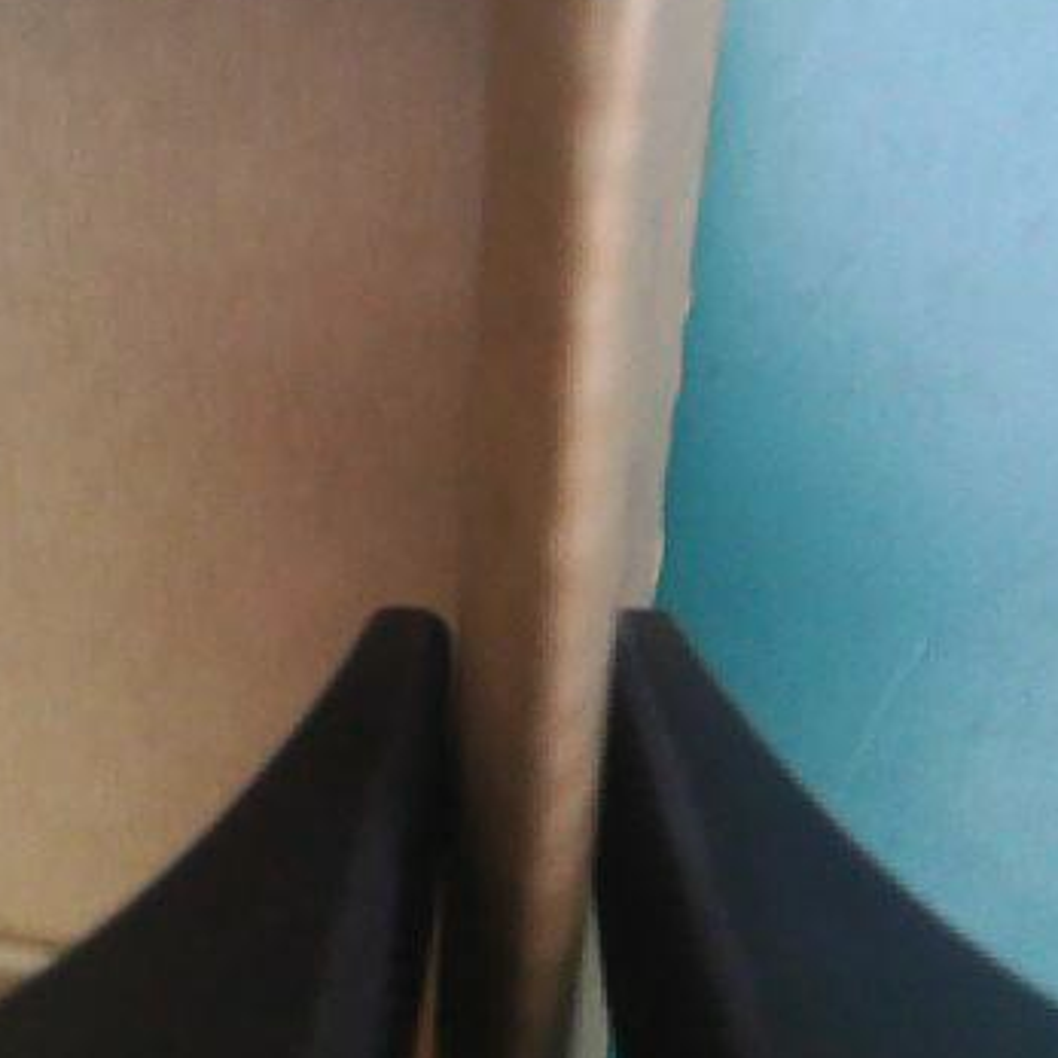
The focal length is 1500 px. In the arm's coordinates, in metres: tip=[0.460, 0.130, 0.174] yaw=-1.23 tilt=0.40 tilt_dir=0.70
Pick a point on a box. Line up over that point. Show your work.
Box: pixel (120, 105)
Going straight down, the gripper lands at: (604, 560)
Gap right in the picture ~ -0.061 m
Gap up in the picture ~ 0.060 m
Picture right, in the arm's axes = (cos(yaw), sin(yaw)) = (cos(-1.23), sin(-1.23)) = (0.334, -0.942)
Picture up, in the arm's axes = (-sin(yaw), cos(yaw)) = (0.942, 0.334)
Move = gap right * picture right + gap up * picture up = -0.061 * (0.334, -0.942) + 0.060 * (0.942, 0.334) = (0.036, 0.078) m
New position = tip + move = (0.460, 0.130) + (0.036, 0.078) = (0.496, 0.208) m
Distance to move = sqrt(0.036**2 + 0.078**2) = 0.086 m
Lined up before moving (within 0.02 m)? 0.086 >= 0.02, so no
